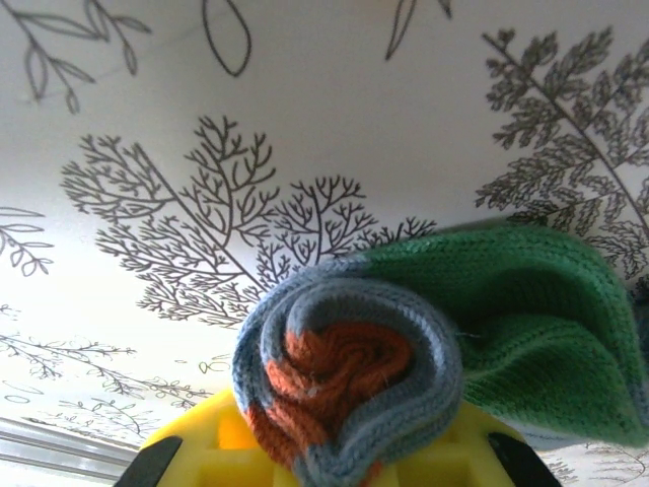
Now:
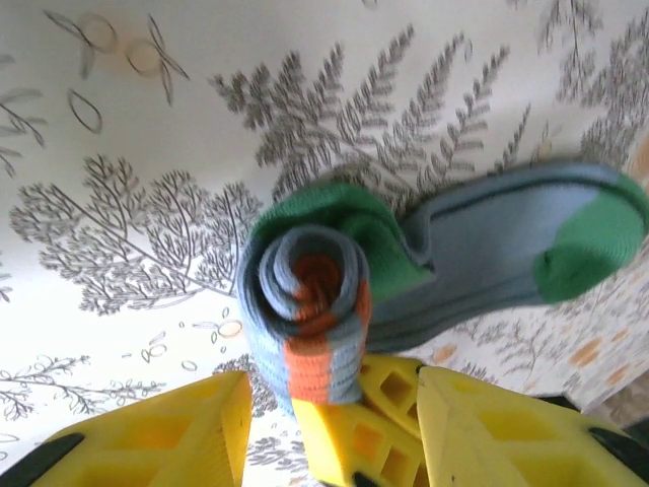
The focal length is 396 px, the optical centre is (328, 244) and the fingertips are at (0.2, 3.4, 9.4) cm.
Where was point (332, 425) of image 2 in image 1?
out of view
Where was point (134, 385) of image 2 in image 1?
[180, 386]
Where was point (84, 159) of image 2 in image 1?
[199, 118]
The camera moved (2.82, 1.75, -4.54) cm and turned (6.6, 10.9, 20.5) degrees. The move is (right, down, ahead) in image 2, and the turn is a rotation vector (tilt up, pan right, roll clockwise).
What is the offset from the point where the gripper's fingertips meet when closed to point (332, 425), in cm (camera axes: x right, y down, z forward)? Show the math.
In image 1: out of view, so can't triangulate
Depth by eye ≈ 13.7 cm
Right of the camera = (x - centre x) · depth / focal length = (332 - 328) · 13.7 / 396 = 0.1 cm
Down from the camera = (y - centre y) · depth / focal length = (425 - 244) · 13.7 / 396 = 6.3 cm
Offset = (right, down, depth) - fingertips = (0.1, 6.3, 13.7) - (0.2, 3.4, 9.4) = (-0.1, 2.9, 4.3) cm
Would the fingertips close on that exact spot? no
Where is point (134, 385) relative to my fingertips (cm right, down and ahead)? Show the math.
In image 1: (180, 386)
Lens distortion: small
Without the rotation = (180, 386) rotated by (-6.6, -10.9, -20.5) degrees = (155, 519)
Parallax in y = 519 - 385 = 134 px
Pixels from centre = 519 - 244 = 275 px
Depth = (focal length · move down - pixels from centre · move ahead) / parallax = (396 · 1.75 - 275 · (-4.54)) / 134 = (693 - (-1248.5)) / 134 = 1941.5 / 134 = 14.5 cm
Right of the camera = (x - centre x) · depth / focal length = (134 - 328) · 14.5 / 396 = -7.1 cm
Down from the camera = (y - centre y) · depth / focal length = (385 - 244) · 14.5 / 396 = 5.2 cm
Offset = (right, down, depth) - fingertips = (-7.1, 5.2, 14.5) - (0.2, 3.4, 9.4) = (-7.3, 1.8, 5.1) cm
Would the fingertips close on that exact spot? no
